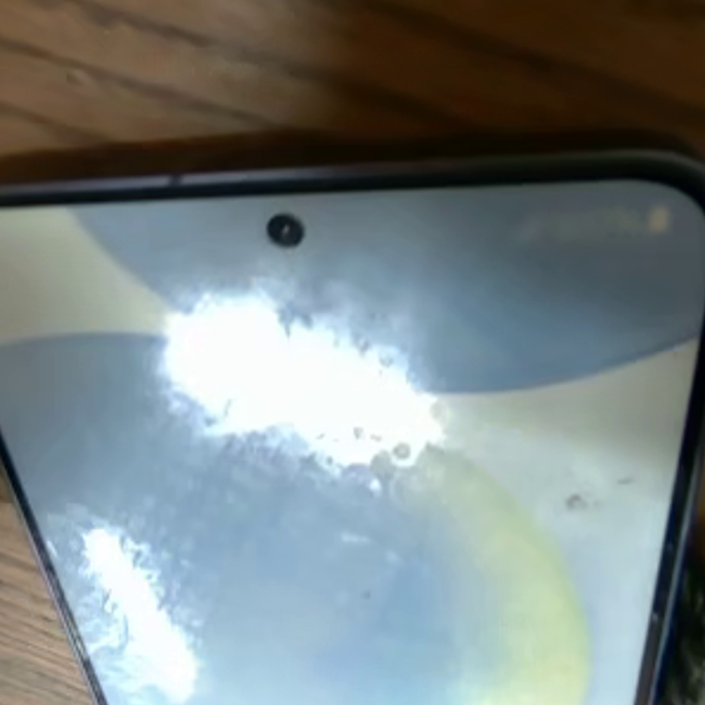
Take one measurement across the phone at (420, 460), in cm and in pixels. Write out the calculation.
Real size ~ 7.8 cm
Edge pixels: (11, 482), (703, 445)
Apparent size = sqrt((703 - 11)**2 + (482 - 445)**2) = 693 px
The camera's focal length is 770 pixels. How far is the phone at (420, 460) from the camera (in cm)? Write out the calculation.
Depth = focal length * real size / apparent size = 770 * 7.8 / 693 = 8.7 cm
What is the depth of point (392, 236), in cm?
7.2
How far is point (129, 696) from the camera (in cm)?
11.2
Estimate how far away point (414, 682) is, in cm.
10.1
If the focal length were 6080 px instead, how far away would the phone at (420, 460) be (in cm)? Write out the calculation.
Depth = focal length * real size / apparent size = 6080 * 7.8 / 693 = 68.4 cm
